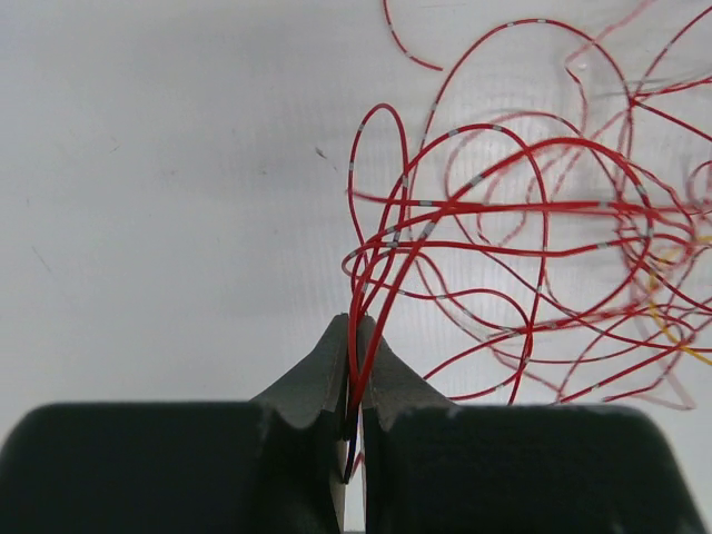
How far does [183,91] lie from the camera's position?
227 millimetres

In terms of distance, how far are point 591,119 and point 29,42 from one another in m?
0.290

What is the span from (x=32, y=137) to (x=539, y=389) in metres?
0.331

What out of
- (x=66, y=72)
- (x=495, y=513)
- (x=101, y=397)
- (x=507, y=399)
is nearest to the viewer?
(x=495, y=513)

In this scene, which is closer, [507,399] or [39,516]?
[39,516]

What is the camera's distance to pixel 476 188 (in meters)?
0.227

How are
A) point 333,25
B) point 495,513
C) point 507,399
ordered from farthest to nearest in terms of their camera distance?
point 507,399 → point 333,25 → point 495,513

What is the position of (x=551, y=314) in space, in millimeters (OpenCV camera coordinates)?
(120, 21, 247)

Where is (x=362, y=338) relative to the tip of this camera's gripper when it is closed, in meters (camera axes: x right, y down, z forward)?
(0.006, -0.001, -0.033)

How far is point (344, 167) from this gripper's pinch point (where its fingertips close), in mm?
111

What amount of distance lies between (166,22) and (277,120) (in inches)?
2.81

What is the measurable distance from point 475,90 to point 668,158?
0.104 meters

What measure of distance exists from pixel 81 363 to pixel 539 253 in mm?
298

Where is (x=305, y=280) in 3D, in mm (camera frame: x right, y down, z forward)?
(-23, 2, 256)

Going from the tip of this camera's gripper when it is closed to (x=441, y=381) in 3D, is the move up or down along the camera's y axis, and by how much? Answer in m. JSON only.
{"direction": "down", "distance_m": 0.048}

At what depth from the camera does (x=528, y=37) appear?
0.201 m

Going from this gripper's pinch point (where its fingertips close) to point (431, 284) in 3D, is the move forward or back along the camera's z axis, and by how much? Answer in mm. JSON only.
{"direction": "forward", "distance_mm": 99}

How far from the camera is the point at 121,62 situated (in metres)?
0.226

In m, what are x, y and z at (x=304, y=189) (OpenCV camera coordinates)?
(-0.022, -0.048, 0.238)

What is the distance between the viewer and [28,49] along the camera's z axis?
0.752 ft

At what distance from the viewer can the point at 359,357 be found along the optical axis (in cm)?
10.2

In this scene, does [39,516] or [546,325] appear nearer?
[39,516]

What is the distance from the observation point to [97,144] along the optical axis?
9.52 inches

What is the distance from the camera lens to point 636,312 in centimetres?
24.2

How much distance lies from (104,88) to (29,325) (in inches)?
6.49

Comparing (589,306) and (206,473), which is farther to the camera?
(589,306)

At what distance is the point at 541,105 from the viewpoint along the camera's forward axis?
0.210 metres
